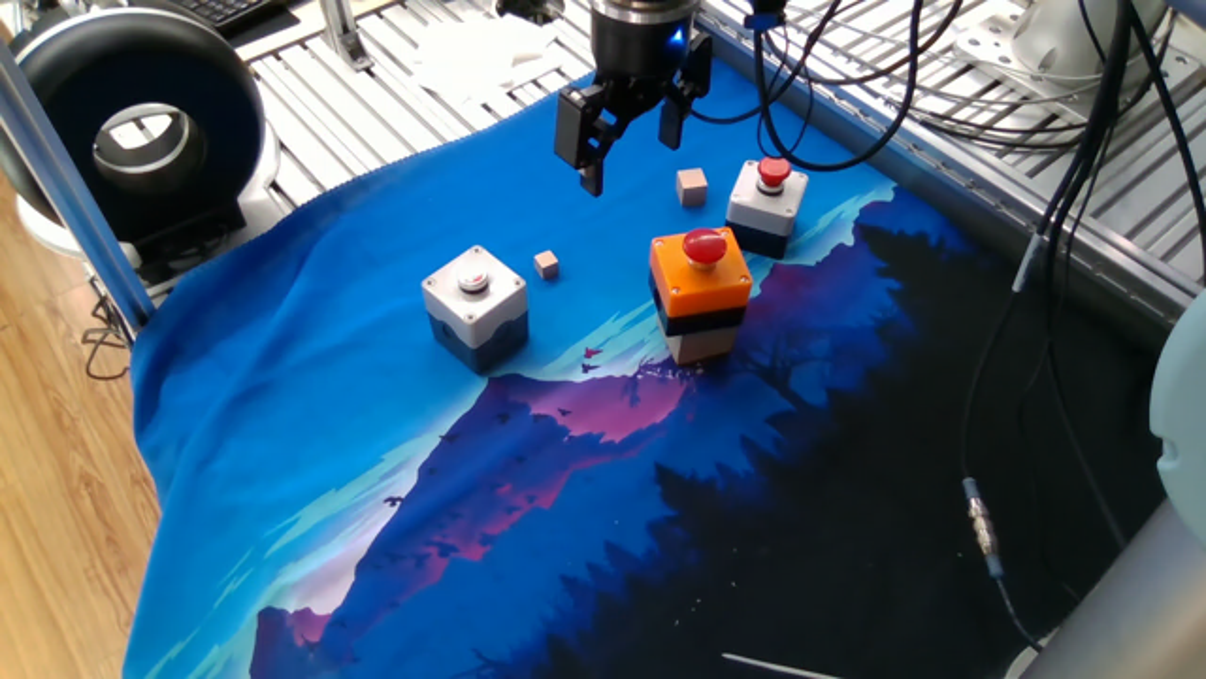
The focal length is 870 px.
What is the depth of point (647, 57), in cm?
62.1
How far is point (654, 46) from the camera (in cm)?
61.4
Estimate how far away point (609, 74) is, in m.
0.641
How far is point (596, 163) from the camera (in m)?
0.694
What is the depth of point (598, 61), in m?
0.643
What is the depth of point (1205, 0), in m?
0.348
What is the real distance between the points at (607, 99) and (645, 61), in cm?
4.5
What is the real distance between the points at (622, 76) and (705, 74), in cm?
9.9
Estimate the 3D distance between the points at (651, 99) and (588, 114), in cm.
6.8
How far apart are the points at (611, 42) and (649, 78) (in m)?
0.057
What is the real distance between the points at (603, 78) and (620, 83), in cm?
1.3
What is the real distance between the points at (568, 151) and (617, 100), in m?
0.053
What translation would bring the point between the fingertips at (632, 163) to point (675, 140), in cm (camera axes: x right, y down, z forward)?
3.8, -2.1, 0.9
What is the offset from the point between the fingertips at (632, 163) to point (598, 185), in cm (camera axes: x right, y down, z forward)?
-2.9, 2.5, -3.1
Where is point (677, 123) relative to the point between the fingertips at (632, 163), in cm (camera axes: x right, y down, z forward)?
3.8, -3.2, -0.5
